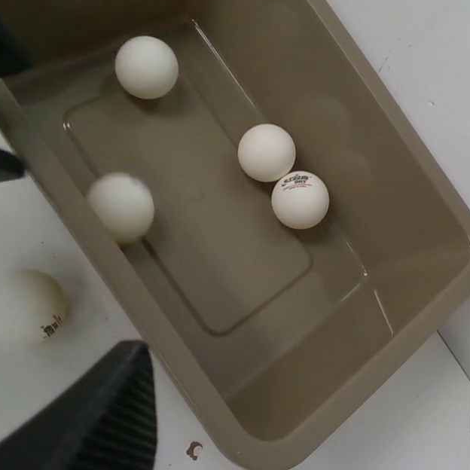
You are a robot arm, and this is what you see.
I'd like to know the width of the white table tennis ball at (x=148, y=68).
[a] 0.040 metres [b] 0.012 metres [c] 0.022 metres [d] 0.007 metres
-> a
Tell me how far into the scene the white table tennis ball at (x=148, y=68) sits, measured from the camera.
[a] 0.436 metres [b] 0.212 metres
-> a
